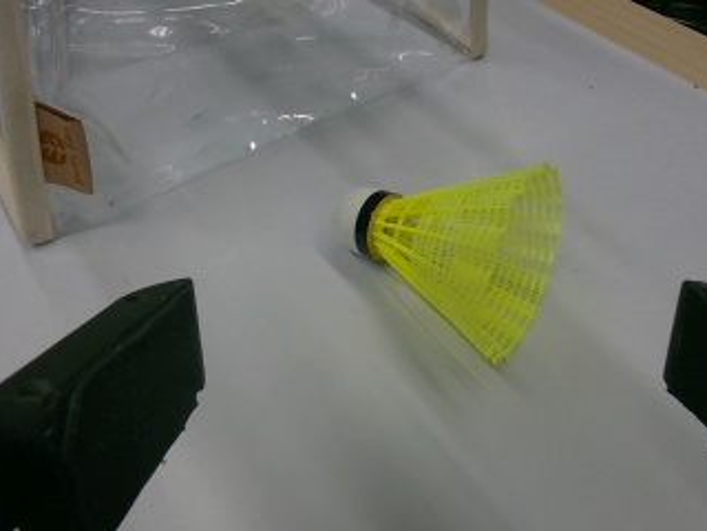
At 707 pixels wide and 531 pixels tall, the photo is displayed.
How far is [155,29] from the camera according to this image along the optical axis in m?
0.302

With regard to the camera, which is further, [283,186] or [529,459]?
[283,186]

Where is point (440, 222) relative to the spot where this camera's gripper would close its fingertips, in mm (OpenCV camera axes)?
(10, -20, 40)

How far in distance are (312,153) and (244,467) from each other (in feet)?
0.464

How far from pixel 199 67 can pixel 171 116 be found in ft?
0.142

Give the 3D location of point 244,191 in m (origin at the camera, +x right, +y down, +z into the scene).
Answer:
(-0.048, -0.033, 0.219)

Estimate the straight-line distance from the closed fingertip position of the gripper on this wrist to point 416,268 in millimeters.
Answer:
48

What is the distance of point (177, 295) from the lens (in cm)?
7.3

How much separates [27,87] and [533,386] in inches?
7.80

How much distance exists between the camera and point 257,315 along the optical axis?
0.181 metres

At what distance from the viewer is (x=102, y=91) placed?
267mm

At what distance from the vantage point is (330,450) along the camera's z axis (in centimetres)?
15.1

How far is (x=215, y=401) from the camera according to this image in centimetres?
16.2

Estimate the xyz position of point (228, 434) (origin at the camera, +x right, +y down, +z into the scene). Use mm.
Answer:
(-39, 54, 156)

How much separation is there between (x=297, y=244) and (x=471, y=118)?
115mm

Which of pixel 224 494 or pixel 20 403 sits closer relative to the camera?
pixel 20 403

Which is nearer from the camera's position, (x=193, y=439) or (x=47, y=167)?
(x=193, y=439)

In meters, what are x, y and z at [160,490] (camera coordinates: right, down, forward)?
(-0.057, 0.067, 0.148)

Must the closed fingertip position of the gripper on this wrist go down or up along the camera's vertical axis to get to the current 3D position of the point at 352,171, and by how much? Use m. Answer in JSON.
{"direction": "up", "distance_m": 0.050}

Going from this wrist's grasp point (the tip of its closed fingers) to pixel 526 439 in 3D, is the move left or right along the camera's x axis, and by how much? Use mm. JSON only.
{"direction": "right", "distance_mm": 37}

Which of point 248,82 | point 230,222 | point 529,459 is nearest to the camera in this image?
point 529,459

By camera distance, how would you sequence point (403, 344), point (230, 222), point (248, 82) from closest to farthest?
point (403, 344), point (230, 222), point (248, 82)

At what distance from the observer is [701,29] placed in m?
1.342

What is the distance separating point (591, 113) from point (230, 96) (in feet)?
0.620

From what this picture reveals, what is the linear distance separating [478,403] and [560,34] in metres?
0.243

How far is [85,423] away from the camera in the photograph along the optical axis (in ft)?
0.175

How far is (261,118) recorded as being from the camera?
24.9 cm
